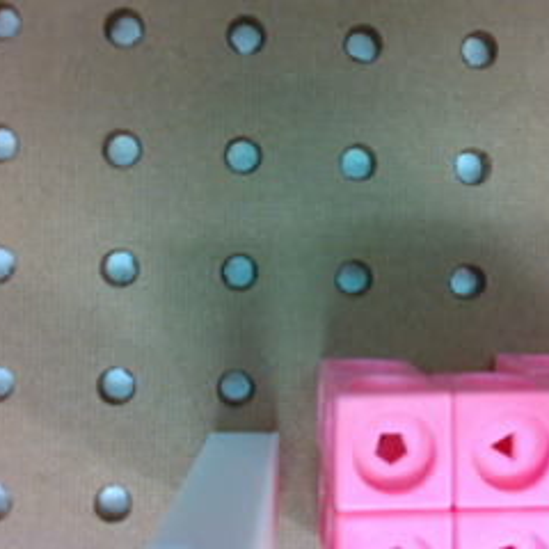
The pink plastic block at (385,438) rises 3.9 cm from the table.
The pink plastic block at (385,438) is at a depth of 11.9 cm.
